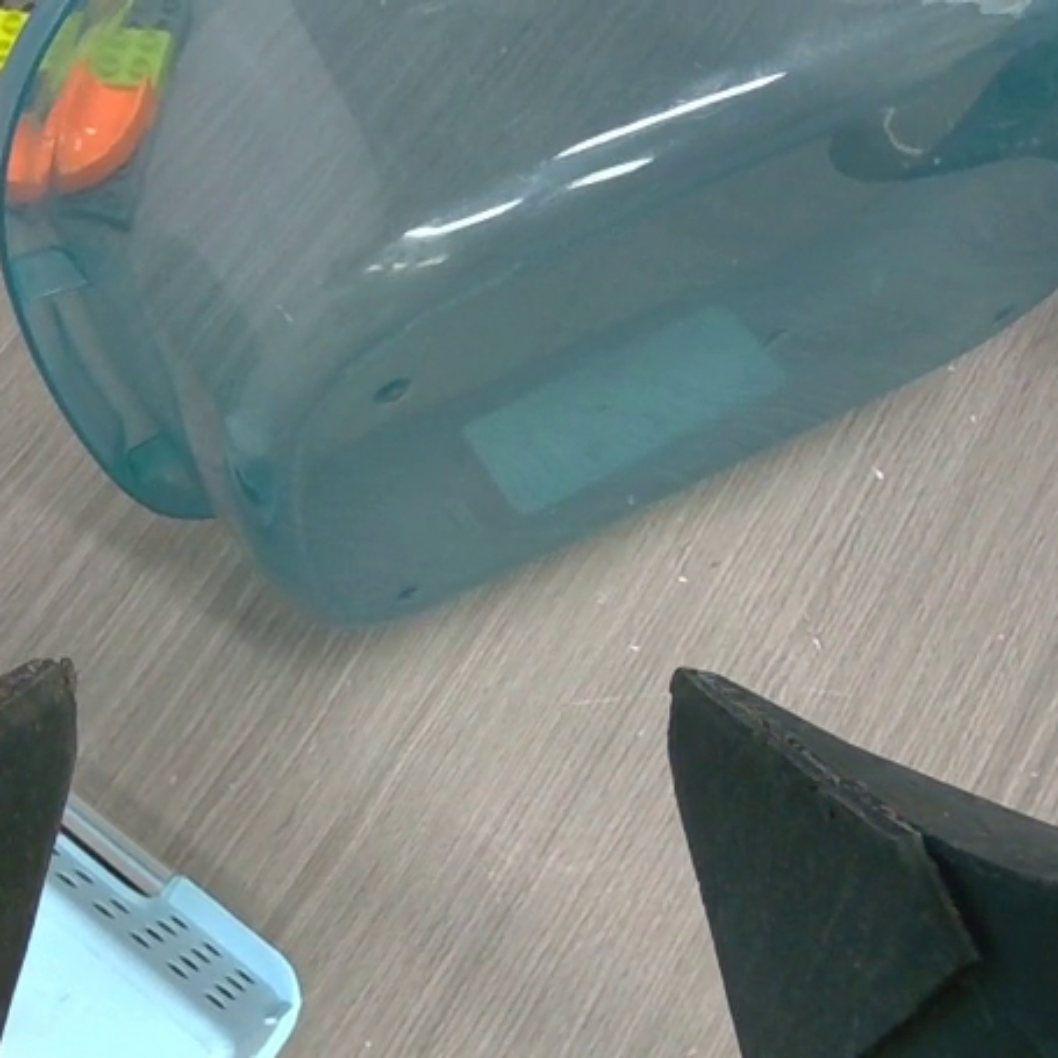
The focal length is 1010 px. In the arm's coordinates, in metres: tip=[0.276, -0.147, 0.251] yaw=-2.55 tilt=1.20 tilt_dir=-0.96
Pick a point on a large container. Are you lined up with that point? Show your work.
Large container: pixel (456, 261)
Going straight down, the gripper lands at: (401, 816)
Gap right in the picture ≈ 0.016 m
Gap up in the picture ≈ 0.085 m
Picture right, in the arm's axes = (cos(yaw), sin(yaw)) = (cos(-2.55), sin(-2.55)) = (-0.830, -0.558)
Picture up, in the arm's axes = (-sin(yaw), cos(yaw)) = (0.558, -0.830)
Move = gap right · picture right + gap up · picture up = 0.016 · (-0.830, -0.558) + 0.085 · (0.558, -0.830) = (0.034, -0.079) m
Target = tip + move = (0.276, -0.147) + (0.034, -0.079) = (0.310, -0.226) m
Length of the move = √(0.034² + (-0.079)²) = 0.086 m
Lined up (within 0.02 m)? 0.086 ≥ 0.02, so no
